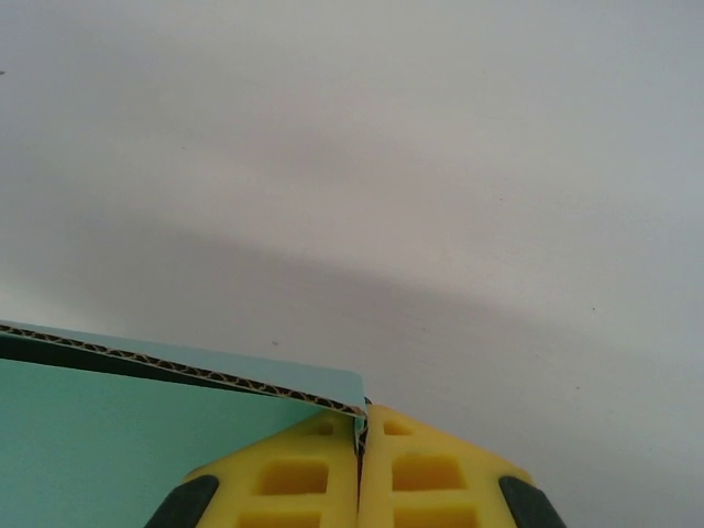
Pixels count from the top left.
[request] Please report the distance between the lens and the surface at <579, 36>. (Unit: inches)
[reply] I'd estimate 12.6 inches.
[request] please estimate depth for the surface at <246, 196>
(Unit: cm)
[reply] That's 26.1 centimeters.
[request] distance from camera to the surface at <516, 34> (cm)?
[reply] I'd say 32.4 centimeters.
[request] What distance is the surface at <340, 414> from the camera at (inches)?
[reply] Close to 3.4 inches.
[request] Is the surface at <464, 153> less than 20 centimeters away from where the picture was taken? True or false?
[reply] false
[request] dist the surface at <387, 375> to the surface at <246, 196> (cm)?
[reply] roughly 13.6 centimeters
